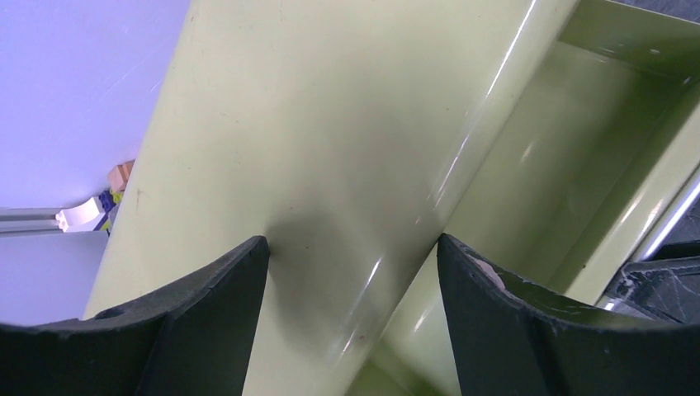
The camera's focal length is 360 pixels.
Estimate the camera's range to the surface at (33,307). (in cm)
Maybe 47.5 cm.
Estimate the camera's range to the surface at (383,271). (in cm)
Maybe 13.2 cm.
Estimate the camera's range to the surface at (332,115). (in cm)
Maybe 13.5 cm.
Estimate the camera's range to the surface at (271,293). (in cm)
Maybe 14.8 cm.
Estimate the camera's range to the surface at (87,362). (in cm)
Maybe 5.0 cm.
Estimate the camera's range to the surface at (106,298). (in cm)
Maybe 19.1 cm.
